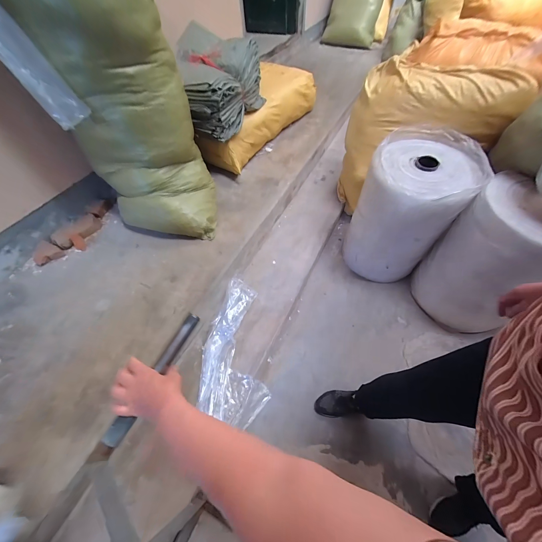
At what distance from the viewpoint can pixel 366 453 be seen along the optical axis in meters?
0.96

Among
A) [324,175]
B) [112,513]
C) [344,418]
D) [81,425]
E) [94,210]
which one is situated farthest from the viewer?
[324,175]

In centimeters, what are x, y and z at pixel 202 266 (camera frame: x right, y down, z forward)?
(-36.8, -2.7, 125.0)

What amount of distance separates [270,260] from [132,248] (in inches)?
30.80

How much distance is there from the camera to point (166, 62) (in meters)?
1.01

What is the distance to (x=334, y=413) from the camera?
101.1 centimetres

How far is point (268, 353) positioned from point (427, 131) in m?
1.29

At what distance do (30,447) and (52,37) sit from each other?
1472mm

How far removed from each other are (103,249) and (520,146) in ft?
6.49

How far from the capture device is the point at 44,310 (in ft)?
3.67

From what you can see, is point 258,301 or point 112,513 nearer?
point 112,513

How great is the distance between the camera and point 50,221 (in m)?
1.30

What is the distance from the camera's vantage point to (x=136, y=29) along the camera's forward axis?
87.9cm

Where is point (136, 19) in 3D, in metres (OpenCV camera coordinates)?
(-0.498, -0.934, 0.859)

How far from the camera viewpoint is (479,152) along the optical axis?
0.99m

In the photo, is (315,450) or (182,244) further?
(182,244)

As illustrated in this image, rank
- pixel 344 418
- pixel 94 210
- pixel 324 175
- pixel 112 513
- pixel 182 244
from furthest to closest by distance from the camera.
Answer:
pixel 324 175, pixel 94 210, pixel 182 244, pixel 344 418, pixel 112 513

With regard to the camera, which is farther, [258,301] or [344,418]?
[258,301]

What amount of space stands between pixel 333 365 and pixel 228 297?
0.63 metres

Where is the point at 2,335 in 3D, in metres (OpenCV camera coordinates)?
(-1.238, 0.295, 1.066)

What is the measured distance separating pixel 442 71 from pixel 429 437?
64.65 inches

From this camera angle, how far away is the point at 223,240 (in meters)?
1.34

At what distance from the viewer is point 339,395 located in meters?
1.02
